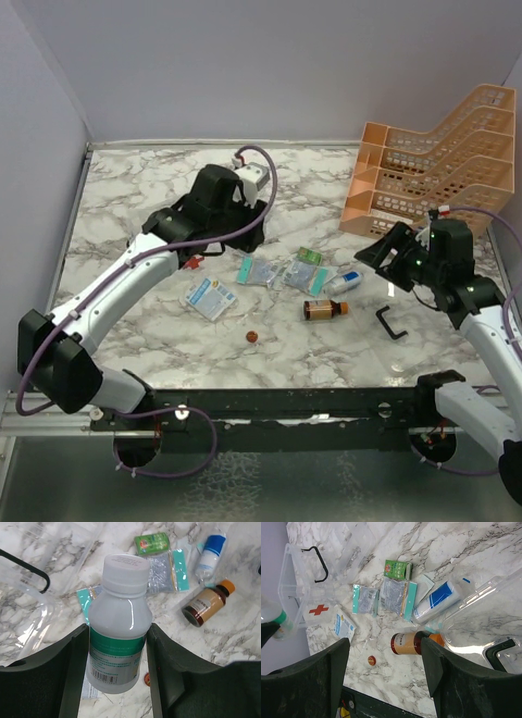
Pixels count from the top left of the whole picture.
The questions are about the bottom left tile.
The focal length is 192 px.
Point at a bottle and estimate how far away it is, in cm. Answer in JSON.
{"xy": [118, 630], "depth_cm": 11.8}
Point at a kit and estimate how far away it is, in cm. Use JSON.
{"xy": [3, 601], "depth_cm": 32.3}
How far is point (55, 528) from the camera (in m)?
0.334
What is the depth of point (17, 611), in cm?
32.6
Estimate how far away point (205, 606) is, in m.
0.328
